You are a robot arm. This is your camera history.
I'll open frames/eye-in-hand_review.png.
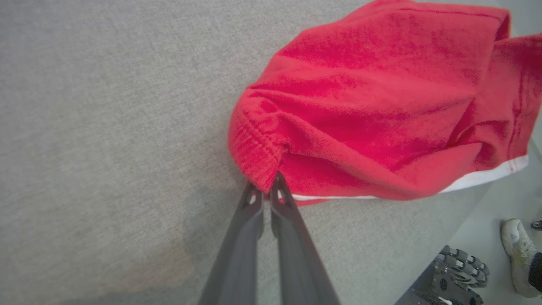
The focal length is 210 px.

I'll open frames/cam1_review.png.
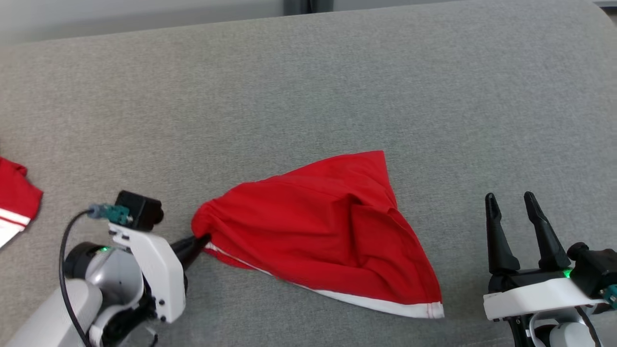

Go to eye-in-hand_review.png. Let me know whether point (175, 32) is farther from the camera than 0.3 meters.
No.
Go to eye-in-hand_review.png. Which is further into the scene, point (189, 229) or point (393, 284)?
Point (393, 284).
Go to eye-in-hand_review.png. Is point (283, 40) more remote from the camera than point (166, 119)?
Yes.
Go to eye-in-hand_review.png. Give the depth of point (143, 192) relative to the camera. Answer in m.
Around 0.109 meters.
